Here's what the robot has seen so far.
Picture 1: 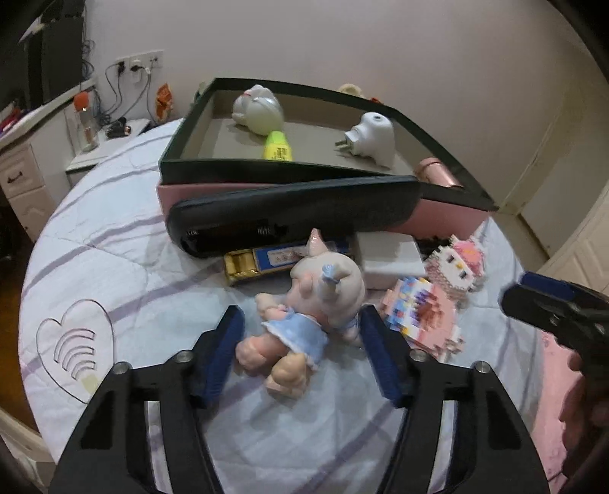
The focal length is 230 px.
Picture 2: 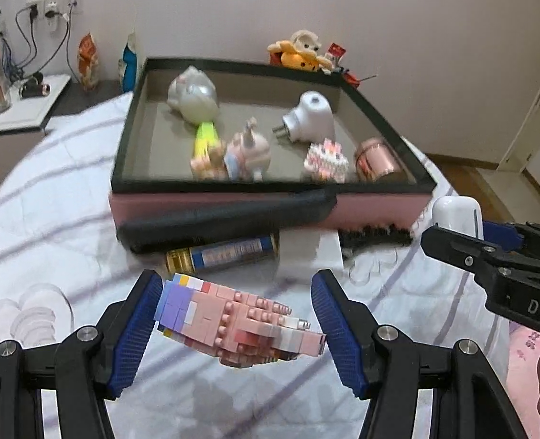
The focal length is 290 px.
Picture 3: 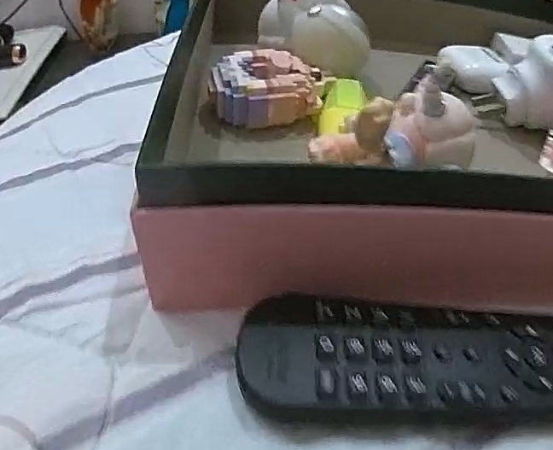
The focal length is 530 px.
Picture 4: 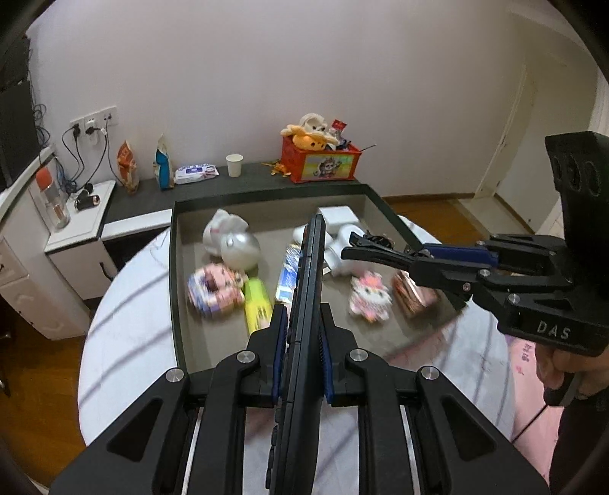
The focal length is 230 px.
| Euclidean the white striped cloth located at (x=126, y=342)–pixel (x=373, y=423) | 23.7 centimetres. |
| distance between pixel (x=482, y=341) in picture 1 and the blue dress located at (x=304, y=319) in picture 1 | 15.1 centimetres. |
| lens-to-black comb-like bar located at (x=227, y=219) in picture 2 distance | 18.3 centimetres. |
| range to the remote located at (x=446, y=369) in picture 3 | 14.9 centimetres. |
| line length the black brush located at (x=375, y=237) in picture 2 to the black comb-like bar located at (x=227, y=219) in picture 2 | 14.3 centimetres. |
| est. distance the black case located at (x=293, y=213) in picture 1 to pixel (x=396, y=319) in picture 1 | 7.6 centimetres. |
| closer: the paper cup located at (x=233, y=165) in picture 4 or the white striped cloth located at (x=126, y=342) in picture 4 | The white striped cloth. |
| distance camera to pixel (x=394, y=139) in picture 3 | 18.9 centimetres. |
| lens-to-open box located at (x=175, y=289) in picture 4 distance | 18.5 centimetres. |
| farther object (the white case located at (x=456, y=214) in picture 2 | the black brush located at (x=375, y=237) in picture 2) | The black brush. |
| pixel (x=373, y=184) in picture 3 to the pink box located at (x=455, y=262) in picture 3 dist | 4.4 centimetres. |
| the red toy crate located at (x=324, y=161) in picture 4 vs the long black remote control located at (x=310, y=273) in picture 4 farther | The red toy crate. |
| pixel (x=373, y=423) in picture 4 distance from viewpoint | 4.7 centimetres. |
